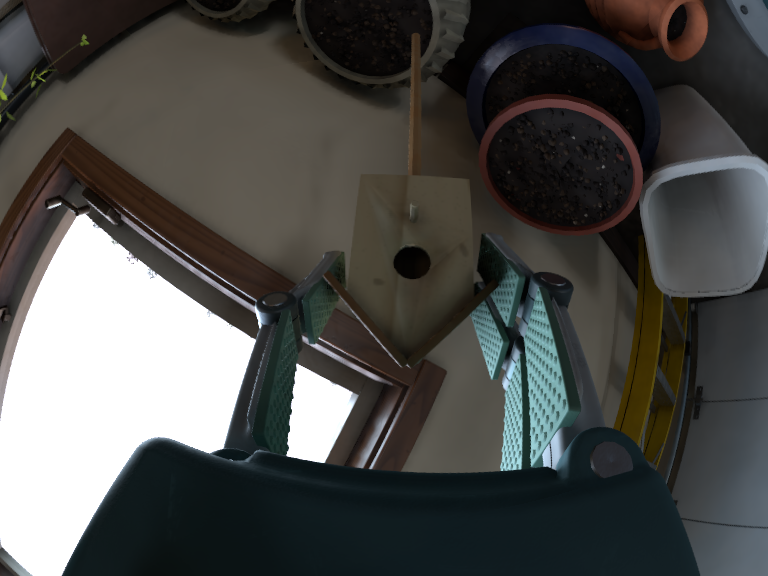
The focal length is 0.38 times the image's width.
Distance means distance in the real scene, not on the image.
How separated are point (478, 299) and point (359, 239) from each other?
0.227 ft

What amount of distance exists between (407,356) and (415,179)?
100 mm

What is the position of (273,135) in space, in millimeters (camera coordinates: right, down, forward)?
(-215, -296, 492)

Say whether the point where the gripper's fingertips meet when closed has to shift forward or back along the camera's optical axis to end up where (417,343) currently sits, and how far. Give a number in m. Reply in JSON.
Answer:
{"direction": "back", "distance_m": 0.034}

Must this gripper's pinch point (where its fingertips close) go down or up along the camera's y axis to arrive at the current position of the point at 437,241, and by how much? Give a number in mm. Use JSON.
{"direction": "up", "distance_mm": 24}

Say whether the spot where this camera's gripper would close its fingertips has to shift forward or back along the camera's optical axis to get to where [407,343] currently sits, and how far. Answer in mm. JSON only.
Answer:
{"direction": "back", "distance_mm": 34}

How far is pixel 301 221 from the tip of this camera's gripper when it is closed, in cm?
36.8

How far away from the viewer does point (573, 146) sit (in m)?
0.36

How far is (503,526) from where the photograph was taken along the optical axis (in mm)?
30

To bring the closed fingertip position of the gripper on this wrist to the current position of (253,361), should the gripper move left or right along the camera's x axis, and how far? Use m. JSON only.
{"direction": "left", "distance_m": 0.064}

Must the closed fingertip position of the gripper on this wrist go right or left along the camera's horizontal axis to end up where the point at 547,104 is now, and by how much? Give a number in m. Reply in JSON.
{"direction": "right", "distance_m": 0.220}

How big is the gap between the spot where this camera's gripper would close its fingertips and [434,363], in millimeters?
396

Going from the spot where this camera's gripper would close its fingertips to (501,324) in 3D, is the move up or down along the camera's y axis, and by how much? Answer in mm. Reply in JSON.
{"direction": "down", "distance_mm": 20}

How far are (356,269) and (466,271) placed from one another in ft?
0.19

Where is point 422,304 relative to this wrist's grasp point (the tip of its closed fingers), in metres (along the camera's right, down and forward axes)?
(0.003, 0.009, -0.030)

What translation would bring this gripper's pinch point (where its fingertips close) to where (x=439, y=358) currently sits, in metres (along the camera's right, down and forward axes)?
(0.090, 0.135, 0.367)

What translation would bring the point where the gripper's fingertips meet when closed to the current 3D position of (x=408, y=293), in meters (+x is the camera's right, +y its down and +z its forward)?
(-0.003, 0.004, -0.028)

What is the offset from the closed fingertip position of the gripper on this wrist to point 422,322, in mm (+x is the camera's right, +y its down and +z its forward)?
(3, 18, -32)

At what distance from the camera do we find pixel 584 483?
0.03 metres

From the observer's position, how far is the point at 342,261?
0.19 m
